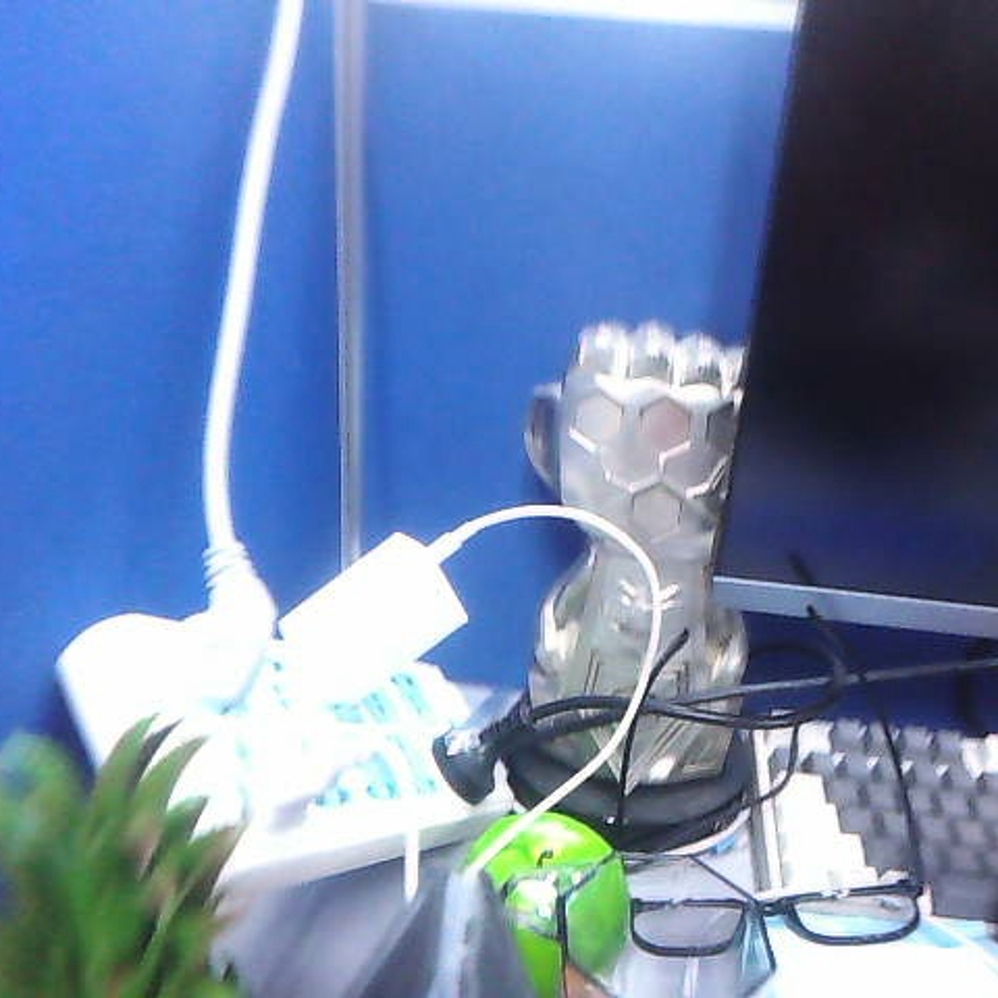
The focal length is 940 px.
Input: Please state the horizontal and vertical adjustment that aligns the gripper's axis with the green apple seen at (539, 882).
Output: Right: 0.002 m, down: 0.259 m.
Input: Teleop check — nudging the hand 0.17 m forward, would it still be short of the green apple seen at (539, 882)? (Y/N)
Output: Y.
